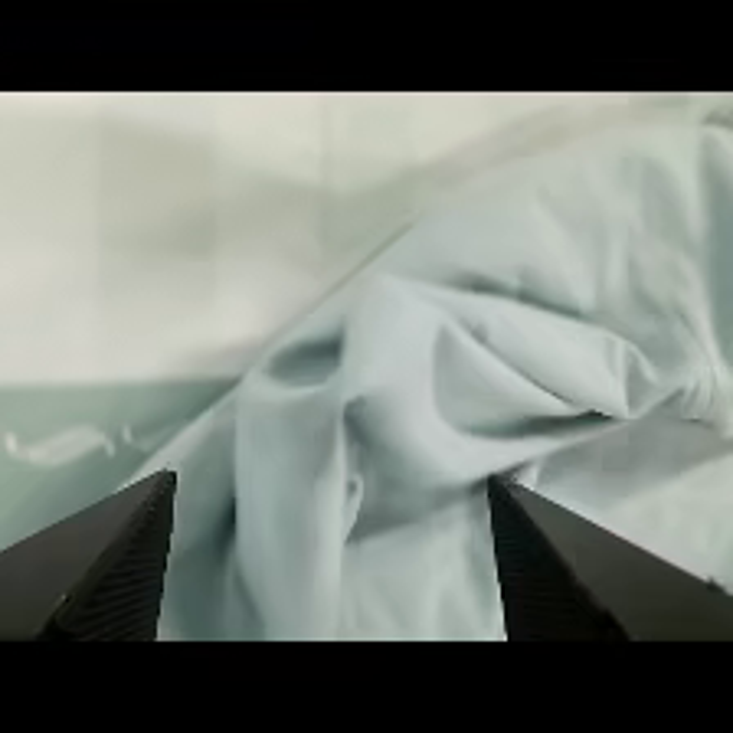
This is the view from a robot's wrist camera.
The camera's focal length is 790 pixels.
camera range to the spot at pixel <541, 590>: 9.8 cm
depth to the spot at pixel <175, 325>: 26.3 cm
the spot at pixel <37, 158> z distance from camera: 24.1 cm
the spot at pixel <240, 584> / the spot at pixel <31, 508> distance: 7.5 cm
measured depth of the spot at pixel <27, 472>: 24.3 cm
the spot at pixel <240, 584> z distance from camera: 27.4 cm
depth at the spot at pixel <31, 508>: 24.3 cm
